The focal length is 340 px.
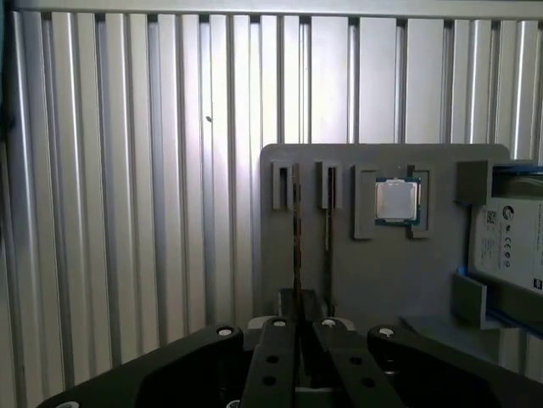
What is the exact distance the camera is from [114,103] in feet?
0.848

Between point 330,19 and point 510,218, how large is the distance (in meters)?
0.197

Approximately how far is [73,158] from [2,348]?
0.166m

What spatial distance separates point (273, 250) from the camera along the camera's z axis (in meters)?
0.267

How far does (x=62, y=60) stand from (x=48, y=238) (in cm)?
13.8

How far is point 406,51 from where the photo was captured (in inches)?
10.51

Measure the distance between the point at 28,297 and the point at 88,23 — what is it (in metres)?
0.221

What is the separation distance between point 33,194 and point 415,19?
33.3 centimetres

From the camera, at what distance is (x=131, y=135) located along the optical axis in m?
0.261

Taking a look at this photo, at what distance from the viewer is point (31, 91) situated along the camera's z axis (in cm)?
25.5

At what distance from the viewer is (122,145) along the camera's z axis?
0.858 feet

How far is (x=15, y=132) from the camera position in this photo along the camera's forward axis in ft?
0.839

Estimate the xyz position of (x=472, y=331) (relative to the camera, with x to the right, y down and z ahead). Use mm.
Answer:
(171, 105, 284)

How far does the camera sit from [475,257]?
0.263m

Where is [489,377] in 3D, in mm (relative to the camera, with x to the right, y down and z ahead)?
(53, 41, 81)

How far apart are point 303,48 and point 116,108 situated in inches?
6.04

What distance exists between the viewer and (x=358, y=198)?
25.9 centimetres

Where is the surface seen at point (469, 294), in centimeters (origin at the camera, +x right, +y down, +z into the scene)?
(15.2, 6.7, 25.6)
